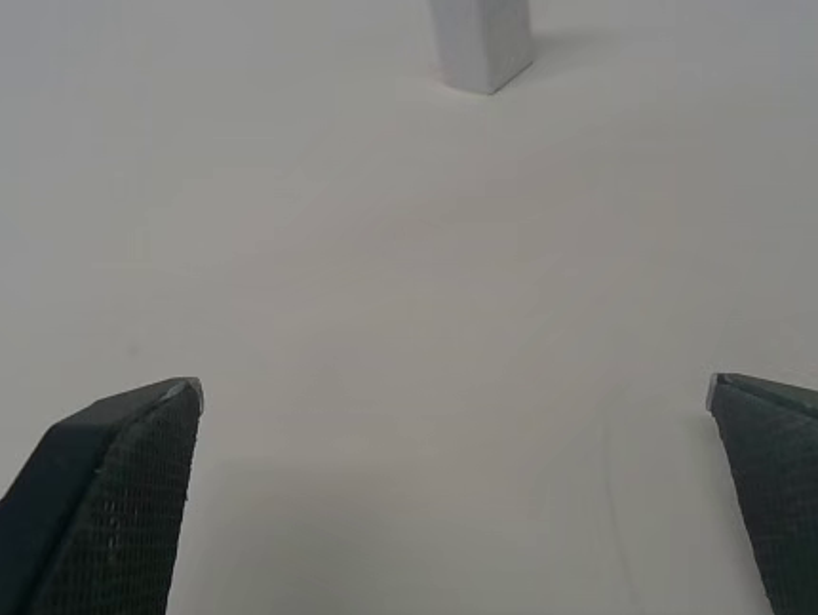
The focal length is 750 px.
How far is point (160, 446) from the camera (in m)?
0.088
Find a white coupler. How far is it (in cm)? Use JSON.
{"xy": [480, 6], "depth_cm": 19.1}
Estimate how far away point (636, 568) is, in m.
0.105
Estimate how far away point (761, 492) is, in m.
0.087
